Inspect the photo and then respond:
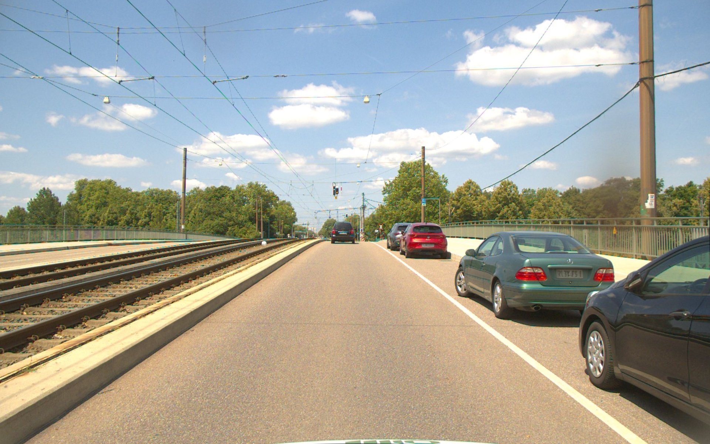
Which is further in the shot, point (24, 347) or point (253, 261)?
point (253, 261)

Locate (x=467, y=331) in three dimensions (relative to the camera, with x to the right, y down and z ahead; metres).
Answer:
(1.51, 1.52, 8.43)

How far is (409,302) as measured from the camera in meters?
11.4

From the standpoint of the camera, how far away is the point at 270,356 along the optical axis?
670 cm

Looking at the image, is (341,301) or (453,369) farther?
(341,301)

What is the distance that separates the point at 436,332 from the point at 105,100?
28991 mm

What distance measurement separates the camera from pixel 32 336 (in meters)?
6.70

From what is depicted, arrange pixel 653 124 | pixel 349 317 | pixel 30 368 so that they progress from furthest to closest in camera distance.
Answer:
pixel 653 124
pixel 349 317
pixel 30 368

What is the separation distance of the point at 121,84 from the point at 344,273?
925 centimetres

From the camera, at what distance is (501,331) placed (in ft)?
27.9

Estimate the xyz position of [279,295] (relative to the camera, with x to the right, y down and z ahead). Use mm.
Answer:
(-1665, 1484, 12152)

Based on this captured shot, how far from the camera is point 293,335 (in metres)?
7.92

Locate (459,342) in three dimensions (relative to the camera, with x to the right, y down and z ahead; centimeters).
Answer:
(125, 151, 762)

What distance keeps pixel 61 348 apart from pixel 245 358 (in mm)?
1864

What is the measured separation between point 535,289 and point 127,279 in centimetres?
933

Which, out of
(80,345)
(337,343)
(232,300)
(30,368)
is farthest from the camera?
(232,300)

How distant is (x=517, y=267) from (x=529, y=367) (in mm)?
3047

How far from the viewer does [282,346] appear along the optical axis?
23.9 feet

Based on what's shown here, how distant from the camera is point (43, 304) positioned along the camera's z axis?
32.1ft

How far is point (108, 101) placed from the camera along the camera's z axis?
3208cm

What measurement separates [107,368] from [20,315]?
4.28m

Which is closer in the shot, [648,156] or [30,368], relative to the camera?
[30,368]

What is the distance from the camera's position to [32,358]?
5.91 metres
